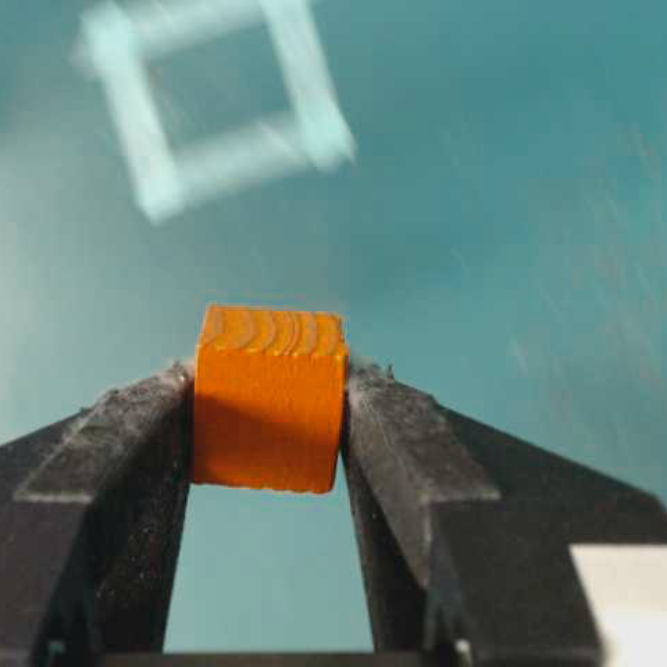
Could you tell me the width of the block?
[A] 5 cm [B] 2 cm
Answer: [B] 2 cm
What's the distance to the block from the camera position?
[A] 13 cm [B] 25 cm
Answer: [A] 13 cm
